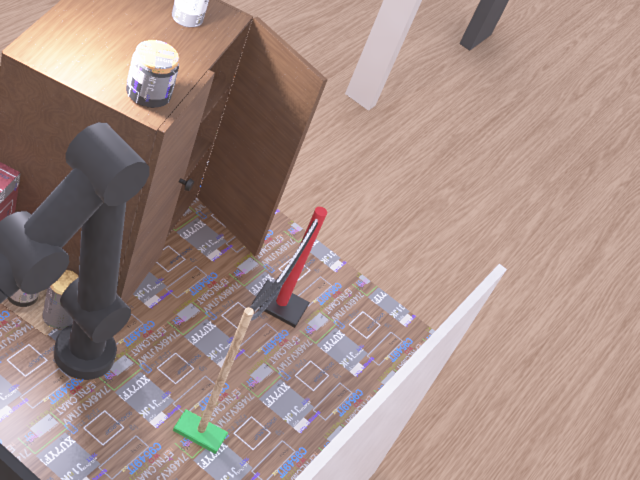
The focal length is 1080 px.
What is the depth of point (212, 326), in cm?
236.2
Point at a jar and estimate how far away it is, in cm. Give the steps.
Position in the image: (153, 74)
Endpoints: (144, 106), (160, 42)
Size in the image = √((160 - 144)² + (106 - 42)²) = 66 px
Physical size ≈ 11.7 cm
Distance from the camera = focal length × physical size / size in the image = 1080 × 11.7 / 66 = 191.5 cm
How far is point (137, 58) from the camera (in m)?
1.887
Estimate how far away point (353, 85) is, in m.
4.012
